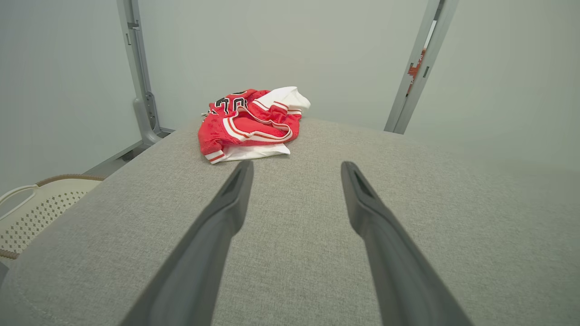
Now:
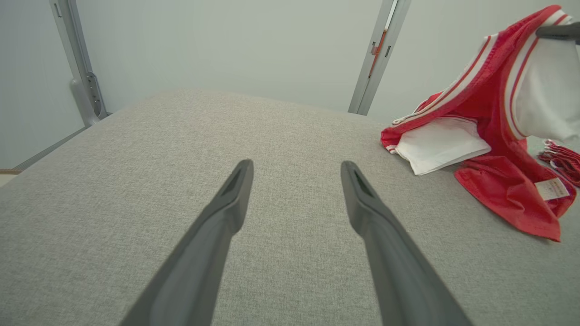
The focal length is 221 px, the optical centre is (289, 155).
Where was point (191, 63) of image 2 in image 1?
[237, 84]
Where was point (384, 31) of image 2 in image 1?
[423, 50]
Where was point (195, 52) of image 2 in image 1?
[241, 74]
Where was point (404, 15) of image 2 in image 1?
[443, 36]
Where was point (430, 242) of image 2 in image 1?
[479, 259]
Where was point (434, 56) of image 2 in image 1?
[475, 75]
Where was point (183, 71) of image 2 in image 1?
[229, 92]
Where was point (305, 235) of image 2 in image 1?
[357, 245]
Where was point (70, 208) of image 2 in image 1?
[157, 209]
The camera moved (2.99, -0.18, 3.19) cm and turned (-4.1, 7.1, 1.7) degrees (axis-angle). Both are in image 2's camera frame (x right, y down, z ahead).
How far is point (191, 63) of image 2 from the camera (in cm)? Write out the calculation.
Same point in image 1: (237, 84)
Lens distortion: small
Corrected for the turn = (237, 84) rotated by (4.1, -7.1, -1.7) degrees = (203, 65)
Shift in x = 203 − 191 = 12 px
Pixels from centre = 203 − 289 = -86 px
Depth = (focal length × move right − pixels from centre × move ahead) / shift = (221 × 2.99 − (-86) × 3.19) / 12 = (660.79 − (-274.34)) / 12 = 935.13 / 12 = 77.9 cm
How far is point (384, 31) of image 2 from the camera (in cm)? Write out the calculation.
Same point in image 1: (423, 50)
Lens distortion: small
Corrected for the turn = (423, 50) rotated by (4.1, -7.1, -1.7) degrees = (389, 34)
Shift in x = 389 − 384 = 5 px, too small to triangulate
Depth ≈ 67.6 cm
